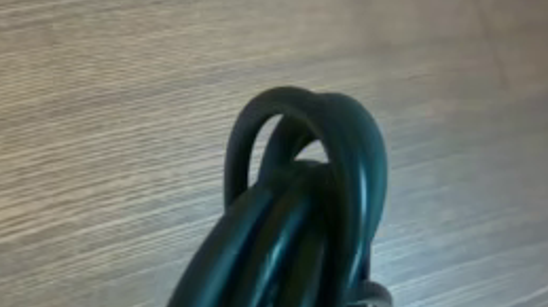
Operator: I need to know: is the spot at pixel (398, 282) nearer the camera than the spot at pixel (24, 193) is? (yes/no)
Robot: No.
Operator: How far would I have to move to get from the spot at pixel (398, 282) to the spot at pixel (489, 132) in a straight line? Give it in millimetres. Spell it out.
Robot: One hundred thirty-four millimetres.
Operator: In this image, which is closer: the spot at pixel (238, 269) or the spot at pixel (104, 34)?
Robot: The spot at pixel (238, 269).
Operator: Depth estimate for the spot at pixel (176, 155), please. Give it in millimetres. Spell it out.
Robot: Three hundred forty-nine millimetres.
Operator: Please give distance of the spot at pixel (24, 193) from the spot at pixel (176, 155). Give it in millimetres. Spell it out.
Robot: Eighty-three millimetres.
